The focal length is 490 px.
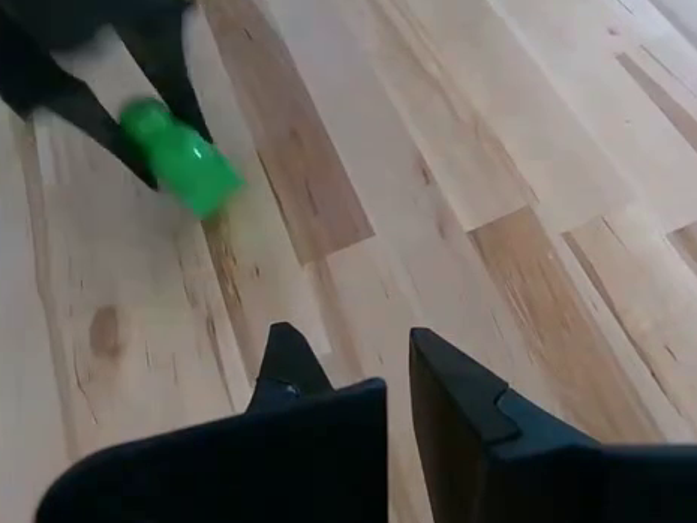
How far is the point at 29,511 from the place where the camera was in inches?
9.17

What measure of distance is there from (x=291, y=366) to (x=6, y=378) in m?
0.251

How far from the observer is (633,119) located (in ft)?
0.879

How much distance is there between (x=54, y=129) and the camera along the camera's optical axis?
32.8 centimetres

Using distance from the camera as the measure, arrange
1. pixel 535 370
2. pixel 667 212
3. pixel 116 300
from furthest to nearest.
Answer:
pixel 116 300
pixel 667 212
pixel 535 370

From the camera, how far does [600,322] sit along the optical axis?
0.227 meters

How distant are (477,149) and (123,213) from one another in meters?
0.210

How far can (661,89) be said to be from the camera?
0.273 meters

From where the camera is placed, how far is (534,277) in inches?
9.47

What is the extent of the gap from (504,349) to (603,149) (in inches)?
5.07

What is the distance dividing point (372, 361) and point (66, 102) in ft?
0.586

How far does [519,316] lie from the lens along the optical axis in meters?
0.234

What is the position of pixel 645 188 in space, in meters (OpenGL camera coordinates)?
(0.158, 0.039, -0.251)

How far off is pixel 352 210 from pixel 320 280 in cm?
4.4

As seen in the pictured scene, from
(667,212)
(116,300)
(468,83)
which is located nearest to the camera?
(667,212)

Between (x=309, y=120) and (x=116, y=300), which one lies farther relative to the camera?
(x=309, y=120)

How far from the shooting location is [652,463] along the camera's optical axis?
36mm

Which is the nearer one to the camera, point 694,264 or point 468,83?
point 694,264

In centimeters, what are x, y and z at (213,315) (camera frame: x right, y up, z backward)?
(-7.0, -2.8, -25.9)

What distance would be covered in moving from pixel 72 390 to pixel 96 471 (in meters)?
0.252

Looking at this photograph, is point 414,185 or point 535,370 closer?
point 535,370

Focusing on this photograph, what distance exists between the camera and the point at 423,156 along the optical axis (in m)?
0.278

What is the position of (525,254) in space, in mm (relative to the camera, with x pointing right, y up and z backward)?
(91, 4, -246)
